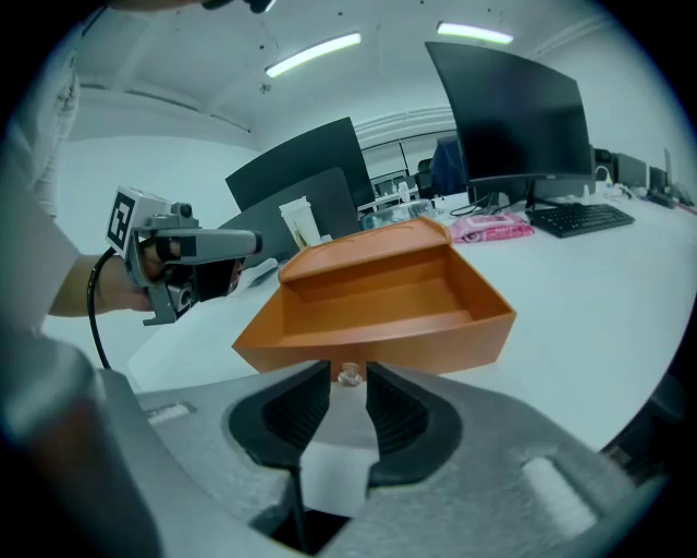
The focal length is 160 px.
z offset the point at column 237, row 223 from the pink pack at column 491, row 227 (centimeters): 31.6
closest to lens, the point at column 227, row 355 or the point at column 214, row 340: point at column 227, row 355
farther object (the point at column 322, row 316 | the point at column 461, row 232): point at column 461, row 232
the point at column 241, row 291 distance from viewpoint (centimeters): 48.5
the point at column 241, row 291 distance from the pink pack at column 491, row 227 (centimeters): 70.3
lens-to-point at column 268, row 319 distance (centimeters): 21.3
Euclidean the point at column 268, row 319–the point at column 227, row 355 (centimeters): 12.2
